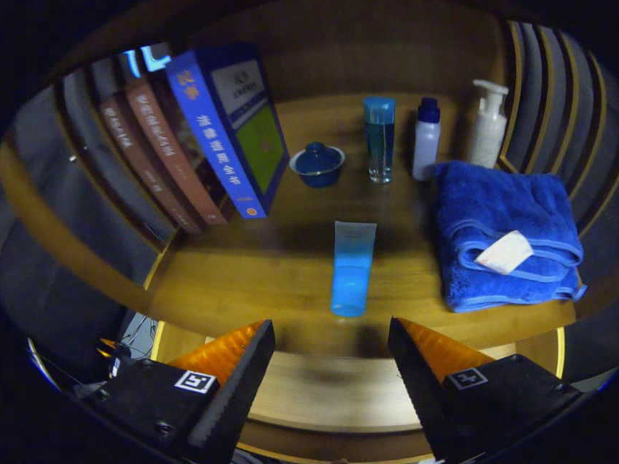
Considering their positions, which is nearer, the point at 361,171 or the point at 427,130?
the point at 427,130

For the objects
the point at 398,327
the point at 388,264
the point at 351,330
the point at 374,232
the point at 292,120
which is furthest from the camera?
the point at 292,120

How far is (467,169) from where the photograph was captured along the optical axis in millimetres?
191

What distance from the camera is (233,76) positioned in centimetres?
20.1

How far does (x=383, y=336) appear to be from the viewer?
181 millimetres

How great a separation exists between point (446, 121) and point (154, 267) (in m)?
0.501

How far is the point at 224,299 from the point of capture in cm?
24.3

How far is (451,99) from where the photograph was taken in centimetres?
25.5

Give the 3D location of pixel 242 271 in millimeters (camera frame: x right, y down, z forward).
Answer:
(-79, 53, 265)

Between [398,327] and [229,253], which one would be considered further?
[229,253]

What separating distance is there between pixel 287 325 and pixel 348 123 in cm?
33.6

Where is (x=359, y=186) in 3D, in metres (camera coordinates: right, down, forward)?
(0.071, -0.075, 0.328)

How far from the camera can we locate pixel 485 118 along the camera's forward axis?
199 millimetres

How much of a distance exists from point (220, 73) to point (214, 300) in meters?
0.282

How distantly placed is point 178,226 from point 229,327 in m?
0.198

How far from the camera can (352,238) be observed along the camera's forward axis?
25.8cm

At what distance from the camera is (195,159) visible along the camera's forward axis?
0.817 ft

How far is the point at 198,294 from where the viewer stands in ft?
0.831

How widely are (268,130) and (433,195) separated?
0.259 meters

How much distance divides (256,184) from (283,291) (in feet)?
0.506

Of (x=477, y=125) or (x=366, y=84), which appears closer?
(x=477, y=125)

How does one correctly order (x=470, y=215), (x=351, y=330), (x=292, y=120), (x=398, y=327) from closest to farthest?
(x=398, y=327) → (x=470, y=215) → (x=351, y=330) → (x=292, y=120)

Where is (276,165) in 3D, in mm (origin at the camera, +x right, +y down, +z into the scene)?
(-52, -119, 356)
